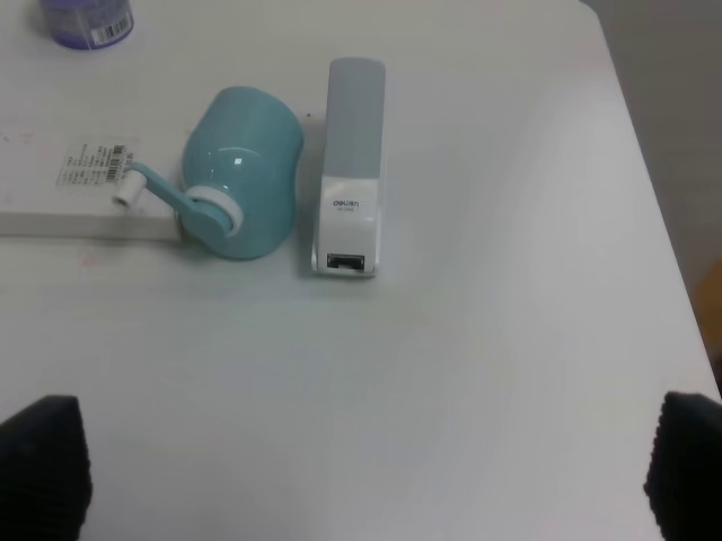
Going straight from point (x=123, y=442) to the stapler at (x=351, y=166) covers 0.203 m.
From where the picture was taken, the stapler at (x=351, y=166) is about 0.408 m away.
From the lens, the pencil sharpener at (x=243, y=171) is about 0.387 m away.
